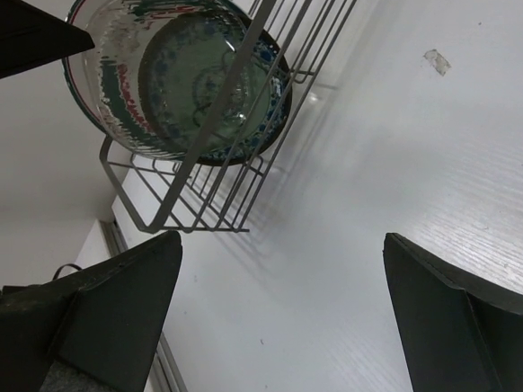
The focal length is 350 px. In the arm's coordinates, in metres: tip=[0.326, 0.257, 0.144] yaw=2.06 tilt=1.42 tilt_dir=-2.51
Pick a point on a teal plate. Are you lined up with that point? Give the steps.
Teal plate: pixel (261, 89)
Where the gripper would land if lowered straight down: (418, 289)
Gap right in the image ≈ -0.113 m
Gap up in the image ≈ 0.216 m
Image right, in the arm's axes = (cos(yaw), sin(yaw)) = (cos(2.06), sin(2.06)) = (-0.470, 0.883)
Image up, in the arm's axes = (-sin(yaw), cos(yaw)) = (-0.883, -0.470)
Move = gap right × image right + gap up × image up = -0.113 × (-0.470, 0.883) + 0.216 × (-0.883, -0.470) = (-0.138, -0.201) m
Goal = tip + move = (0.326, 0.257) + (-0.138, -0.201) = (0.188, 0.056) m
Distance to move = √((-0.138)² + (-0.201)²) = 0.244 m
Lined up (within 0.02 m)? 0.244 ≥ 0.02, so no
